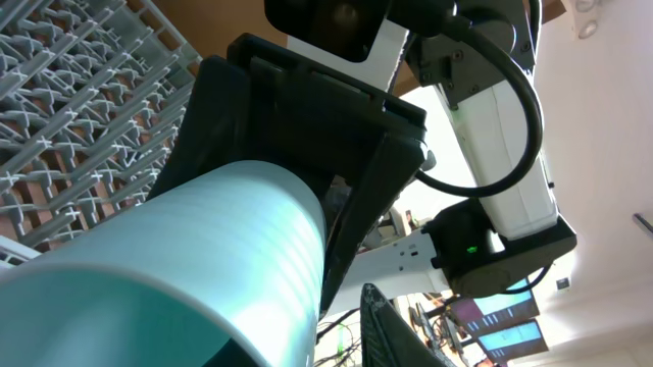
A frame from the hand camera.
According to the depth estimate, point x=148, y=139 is 1.7 ft from the camera.
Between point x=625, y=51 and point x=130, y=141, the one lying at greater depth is point x=625, y=51.
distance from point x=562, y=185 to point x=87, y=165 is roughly 10.5 ft
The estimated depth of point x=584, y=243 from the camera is 9.6 ft.
